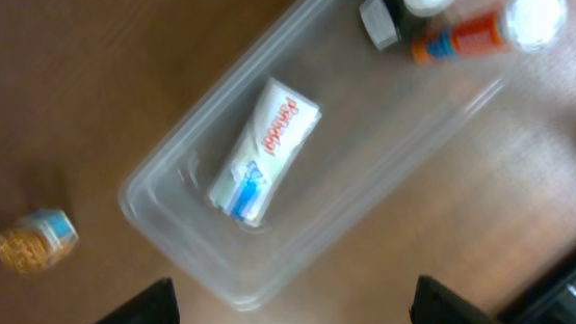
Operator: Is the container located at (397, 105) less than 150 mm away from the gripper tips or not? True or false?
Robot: false
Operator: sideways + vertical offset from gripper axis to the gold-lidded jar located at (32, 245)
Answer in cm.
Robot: left: 23 cm and down: 11 cm
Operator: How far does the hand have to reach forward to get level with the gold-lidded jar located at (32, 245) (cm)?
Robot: ~16 cm
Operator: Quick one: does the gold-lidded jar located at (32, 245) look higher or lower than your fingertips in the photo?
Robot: higher
